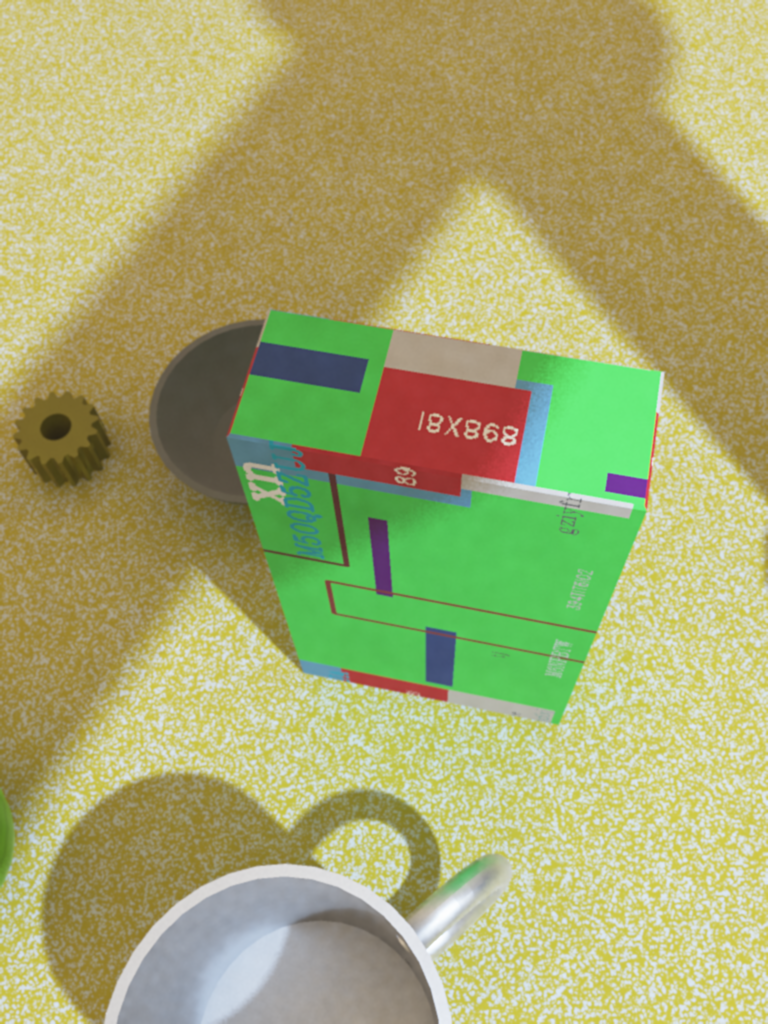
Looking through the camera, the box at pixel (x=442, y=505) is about 26.0 cm away.
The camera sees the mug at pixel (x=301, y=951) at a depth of 36.5 cm.
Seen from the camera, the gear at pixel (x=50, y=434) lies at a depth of 45.5 cm.
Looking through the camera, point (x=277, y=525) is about 29.3 cm away.
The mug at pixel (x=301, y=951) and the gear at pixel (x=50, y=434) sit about 23.4 cm from each other.
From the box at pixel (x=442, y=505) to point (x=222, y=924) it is 14.5 cm.
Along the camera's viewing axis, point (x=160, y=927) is 26.9 cm out.
